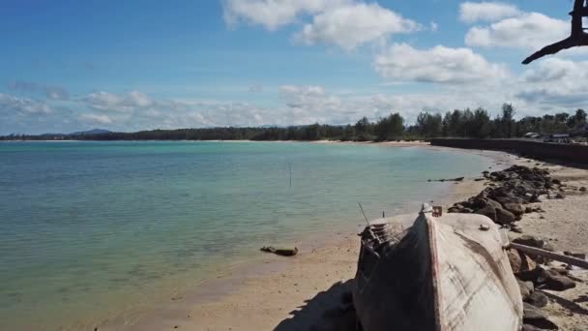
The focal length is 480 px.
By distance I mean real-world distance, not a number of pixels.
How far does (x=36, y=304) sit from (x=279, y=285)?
4652 millimetres

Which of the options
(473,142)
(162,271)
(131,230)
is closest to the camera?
(162,271)

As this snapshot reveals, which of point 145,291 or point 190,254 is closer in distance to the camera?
point 145,291

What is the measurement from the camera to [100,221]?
1839 centimetres

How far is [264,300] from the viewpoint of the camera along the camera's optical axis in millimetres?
8852

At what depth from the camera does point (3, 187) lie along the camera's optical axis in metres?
33.7

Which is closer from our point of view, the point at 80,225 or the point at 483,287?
the point at 483,287

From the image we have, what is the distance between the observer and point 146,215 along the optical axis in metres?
19.6

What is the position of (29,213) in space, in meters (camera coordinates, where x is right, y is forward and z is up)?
(-11.52, 20.95, -2.08)

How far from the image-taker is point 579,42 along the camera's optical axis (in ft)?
20.1

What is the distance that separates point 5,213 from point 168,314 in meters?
16.7

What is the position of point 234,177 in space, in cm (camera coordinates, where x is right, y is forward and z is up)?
(-451, 3650, -92)

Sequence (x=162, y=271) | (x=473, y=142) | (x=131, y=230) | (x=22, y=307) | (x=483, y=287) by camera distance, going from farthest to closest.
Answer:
(x=473, y=142), (x=131, y=230), (x=162, y=271), (x=22, y=307), (x=483, y=287)

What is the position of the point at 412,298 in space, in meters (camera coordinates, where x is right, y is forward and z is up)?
(1.29, 5.23, -1.45)

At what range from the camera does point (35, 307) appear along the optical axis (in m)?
8.98

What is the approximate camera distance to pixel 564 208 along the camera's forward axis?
15.8 m

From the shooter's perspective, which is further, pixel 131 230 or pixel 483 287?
pixel 131 230

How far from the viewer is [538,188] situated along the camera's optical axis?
70.4ft

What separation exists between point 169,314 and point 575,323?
633cm

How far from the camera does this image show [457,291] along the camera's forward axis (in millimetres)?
5305

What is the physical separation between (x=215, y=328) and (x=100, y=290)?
3.50m

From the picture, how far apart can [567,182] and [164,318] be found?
75.4 ft

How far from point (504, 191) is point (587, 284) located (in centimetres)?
1142
